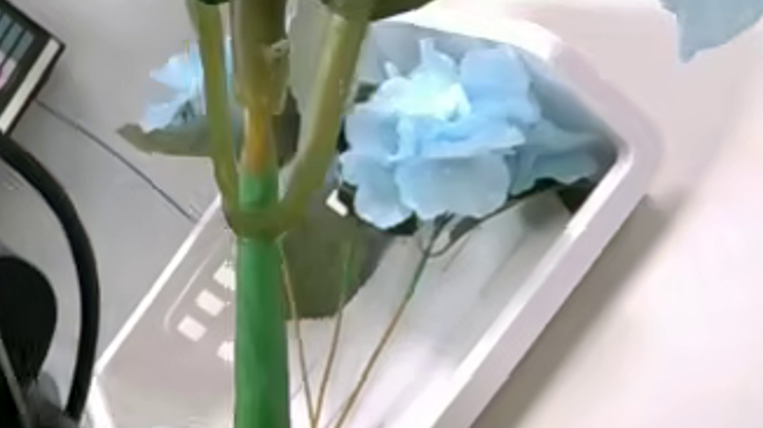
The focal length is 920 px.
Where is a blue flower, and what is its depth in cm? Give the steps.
Pixel: (480, 129)
Opposite edges: (340, 171), (536, 95)
Span in the image = sqrt((536 - 340)^2 + (171 - 95)^2) = 210 px
Physical span ≈ 11.1 cm
Depth = focal length * physical span / span in the image = 920 * 11.1 / 210 = 48.6 cm
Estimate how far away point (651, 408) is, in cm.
44.8
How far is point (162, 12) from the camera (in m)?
2.27
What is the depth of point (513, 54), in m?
0.50
